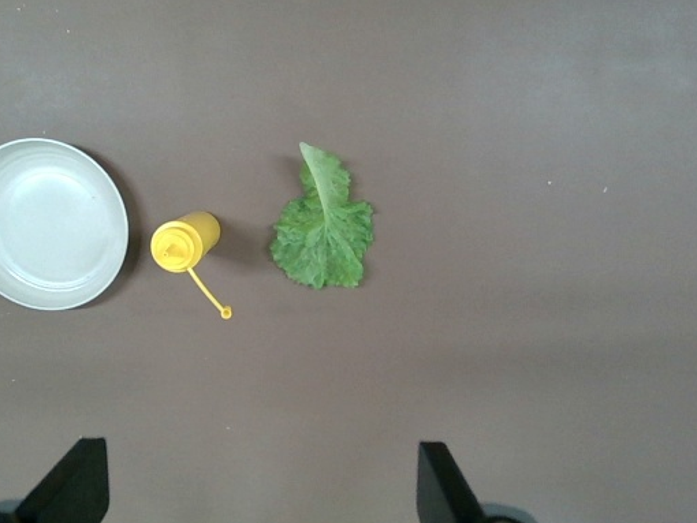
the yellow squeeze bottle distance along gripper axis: 32.0 cm
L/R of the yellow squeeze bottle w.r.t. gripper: left
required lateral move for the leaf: right
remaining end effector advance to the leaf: 44.7 cm
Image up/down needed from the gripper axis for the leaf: up
